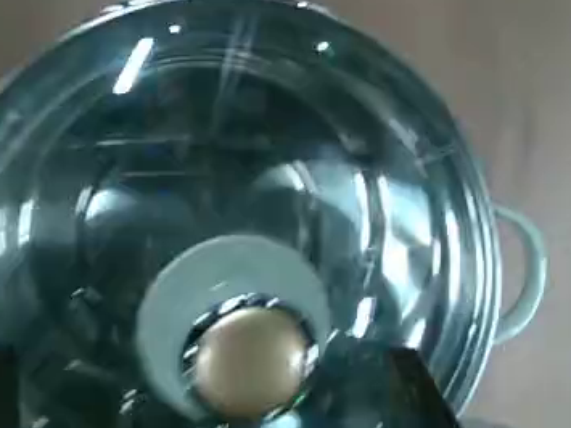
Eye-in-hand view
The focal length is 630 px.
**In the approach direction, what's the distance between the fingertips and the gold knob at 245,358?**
About 3.8 cm, forward only.

